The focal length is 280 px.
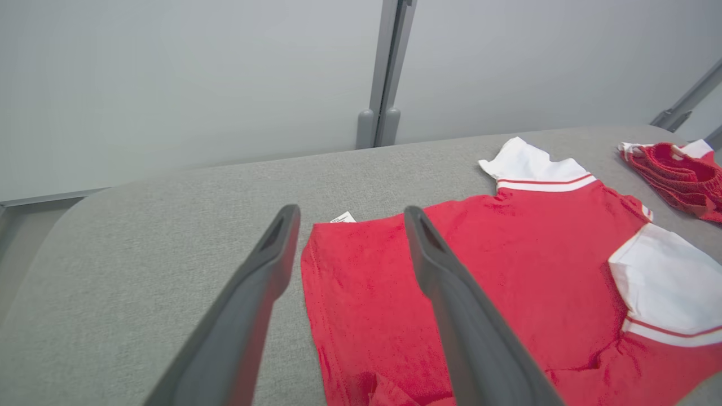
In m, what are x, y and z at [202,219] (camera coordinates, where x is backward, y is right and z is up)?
(-0.327, -0.188, -0.031)

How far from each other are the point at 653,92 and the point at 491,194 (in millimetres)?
930

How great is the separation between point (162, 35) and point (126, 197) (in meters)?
0.313

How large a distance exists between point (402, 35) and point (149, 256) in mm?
578

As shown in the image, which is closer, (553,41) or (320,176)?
(320,176)

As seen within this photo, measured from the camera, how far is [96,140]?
1.979 feet

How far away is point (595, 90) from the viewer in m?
0.783

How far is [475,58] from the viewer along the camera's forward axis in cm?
64.5

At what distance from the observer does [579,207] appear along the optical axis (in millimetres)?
356

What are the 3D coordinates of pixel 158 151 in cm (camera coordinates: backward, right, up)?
(-65.7, -48.7, 10.0)

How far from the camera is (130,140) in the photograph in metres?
0.619

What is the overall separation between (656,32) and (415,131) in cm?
66.8

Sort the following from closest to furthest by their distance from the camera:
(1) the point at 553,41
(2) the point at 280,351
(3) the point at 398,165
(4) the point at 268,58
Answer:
(2) the point at 280,351 < (3) the point at 398,165 < (4) the point at 268,58 < (1) the point at 553,41

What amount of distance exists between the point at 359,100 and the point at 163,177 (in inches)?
17.37

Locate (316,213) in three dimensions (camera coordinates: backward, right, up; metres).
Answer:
(-0.337, -0.053, -0.024)

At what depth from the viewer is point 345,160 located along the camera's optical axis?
0.416 m

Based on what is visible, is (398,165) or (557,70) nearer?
(398,165)

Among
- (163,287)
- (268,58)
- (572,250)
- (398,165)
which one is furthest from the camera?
(268,58)

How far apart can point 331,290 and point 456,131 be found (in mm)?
682

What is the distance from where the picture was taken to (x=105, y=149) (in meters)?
0.624

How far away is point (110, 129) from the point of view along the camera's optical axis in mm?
590

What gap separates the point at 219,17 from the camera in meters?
0.476

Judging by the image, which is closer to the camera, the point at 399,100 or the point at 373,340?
the point at 373,340
